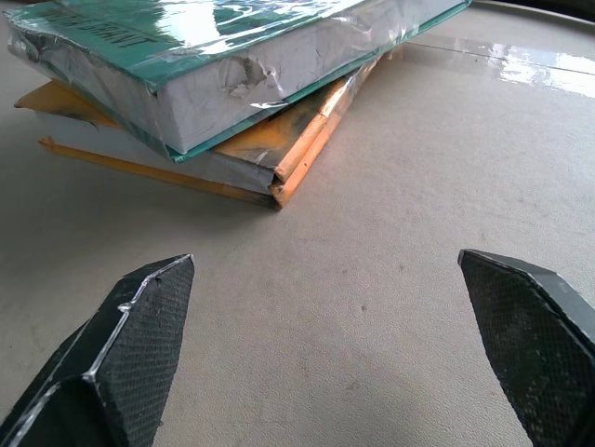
(1) How far away from the viewer does the surface at (203,88) sit (cm)? No need to be exact. Say it as you would aloud.
Solution: Thirteen centimetres
(2) How much is the distance from the orange-yellow book seen at (232,155) to the surface at (312,318) (cm)? No need to be exact. Say it as you would aloud.
Solution: Seven centimetres
(3) What's the camera's distance to the surface at (402,169) (cm)? No need to be exact. Say it as you would aloud.
Solution: Eighteen centimetres
